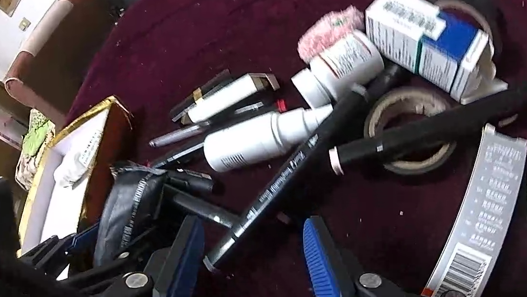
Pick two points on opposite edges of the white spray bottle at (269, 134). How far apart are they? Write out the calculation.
Real size ≈ 3.0 cm
Endpoints: (263, 114), (276, 157)
Size in pixels = sqrt((276 - 263)^2 + (157 - 114)^2) = 45 px
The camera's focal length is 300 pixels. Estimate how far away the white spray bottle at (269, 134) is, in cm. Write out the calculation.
Distance = focal length * real size / size in pixels = 300 * 3.0 / 45 = 20.0 cm
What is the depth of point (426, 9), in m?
0.14
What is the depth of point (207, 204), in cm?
20.6
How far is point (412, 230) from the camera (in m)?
0.13
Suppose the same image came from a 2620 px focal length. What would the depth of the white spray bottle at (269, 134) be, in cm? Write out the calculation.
Distance = focal length * real size / size in pixels = 2620 * 3.0 / 45 = 174.7 cm
